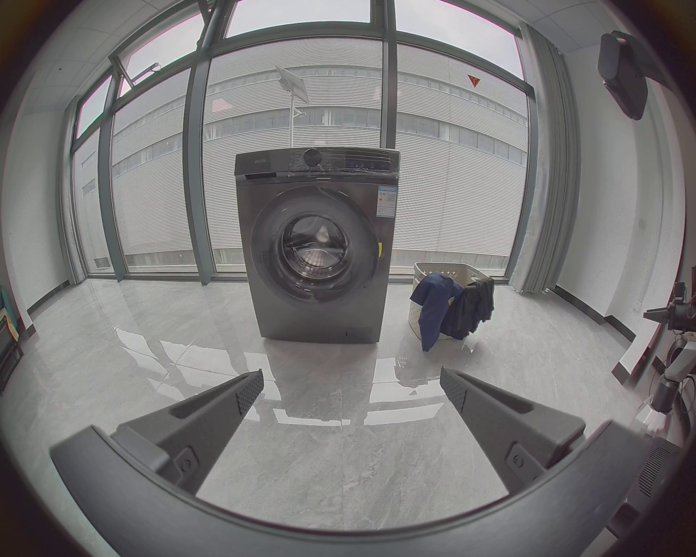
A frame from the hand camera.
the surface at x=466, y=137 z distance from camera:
44.9 inches
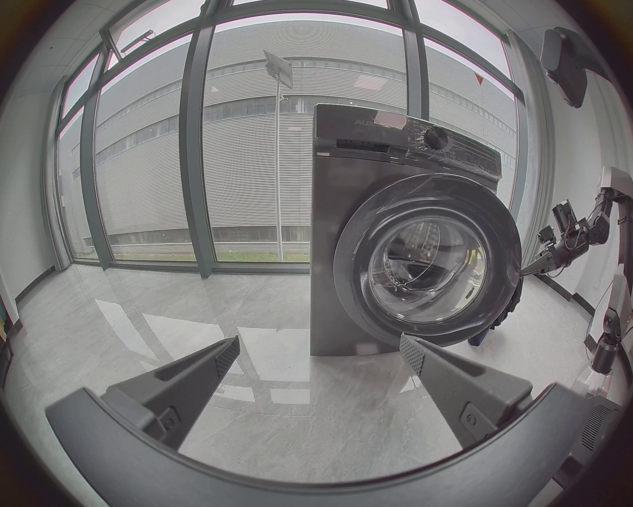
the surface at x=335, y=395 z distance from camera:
19.7 inches
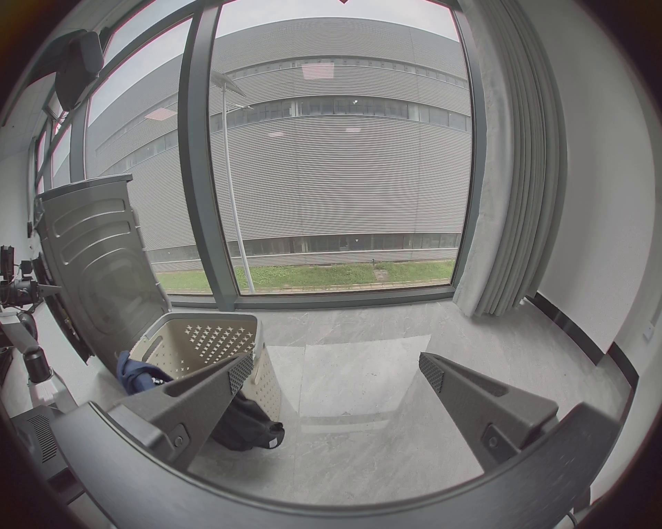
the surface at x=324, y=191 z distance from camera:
33.3 inches
